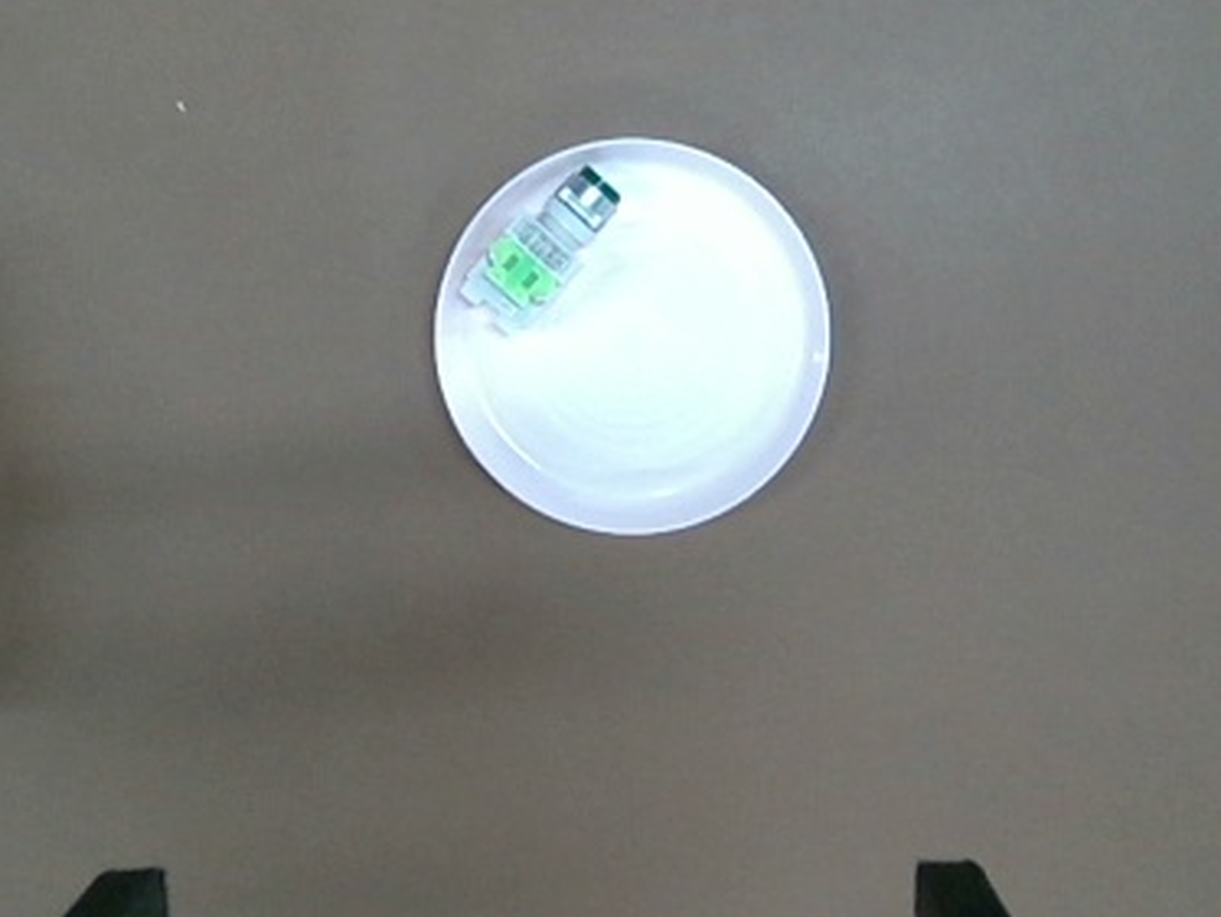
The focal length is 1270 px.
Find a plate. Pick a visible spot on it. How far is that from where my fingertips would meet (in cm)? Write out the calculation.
Where the fingertips would meet: pixel (545, 889), depth ≈ 16.4 cm
Plate: pixel (654, 406), depth ≈ 60.5 cm
Forward = object depth - fingertip depth = 60.5 - 16.4 = 44.1 cm
Right of the fingertips ≈ 2.3 cm
Down from the fingertips ≈ -7.1 cm
Total distance = sqrt(forward^2 + right^2 + down^2) = sqrt(44.1^2 + 2.3^2 + (-7.1)^2) = 44.7 cm
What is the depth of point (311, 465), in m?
0.617
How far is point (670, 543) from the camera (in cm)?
61.9
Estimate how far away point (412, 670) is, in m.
0.629
